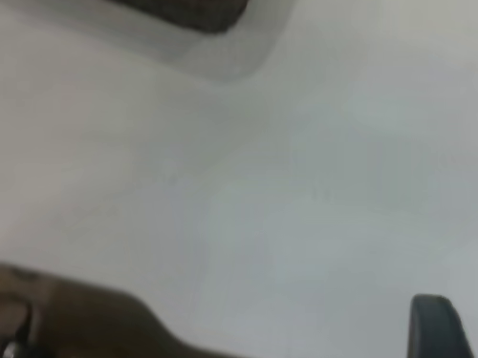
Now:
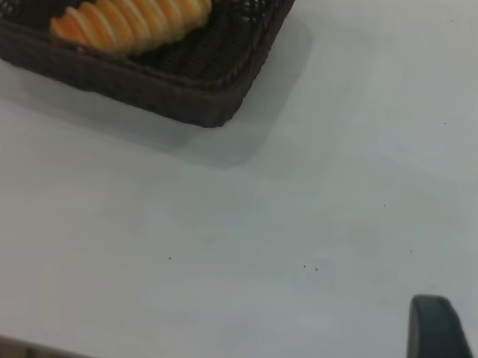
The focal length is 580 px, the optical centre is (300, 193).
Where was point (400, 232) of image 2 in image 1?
[412, 154]
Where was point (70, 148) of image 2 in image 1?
[60, 54]
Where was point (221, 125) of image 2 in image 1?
[224, 30]
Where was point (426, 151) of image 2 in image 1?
[446, 64]
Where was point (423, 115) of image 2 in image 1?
[444, 23]
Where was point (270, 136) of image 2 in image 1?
[276, 44]
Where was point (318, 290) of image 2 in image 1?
[324, 215]
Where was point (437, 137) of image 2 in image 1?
[459, 49]
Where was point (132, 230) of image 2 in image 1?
[129, 147]
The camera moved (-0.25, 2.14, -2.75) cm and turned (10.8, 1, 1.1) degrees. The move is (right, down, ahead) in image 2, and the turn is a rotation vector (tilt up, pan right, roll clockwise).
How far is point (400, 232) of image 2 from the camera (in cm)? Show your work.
Same point in image 1: (412, 154)
Lens distortion: small
With the camera's turn undone = (412, 154) rotated by (-10.8, -1, -1.1) degrees = (402, 262)
Parallax in y = 262 - 232 = 30 px
Pixels from centre = 262 - 193 = 69 px
Depth = (focal length * move down - pixels from centre * move ahead) / parallax = (580 * 2.14 - 69 * (-2.75)) / 30 = (1241.2 - (-189.75)) / 30 = 1430.95 / 30 = 47.7 cm
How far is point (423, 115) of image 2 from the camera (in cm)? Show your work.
Same point in image 1: (444, 23)
Lens distortion: small
With the camera's turn undone = (444, 23) rotated by (-10.8, -1, -1.1) degrees = (426, 135)
Parallax in y = 135 - 115 = 20 px
Pixels from centre = 135 - 193 = -58 px
Depth = (focal length * move down - pixels from centre * move ahead) / parallax = (580 * 2.14 - (-58) * (-2.75)) / 20 = (1241.2 - 159.5) / 20 = 1081.7 / 20 = 54.1 cm
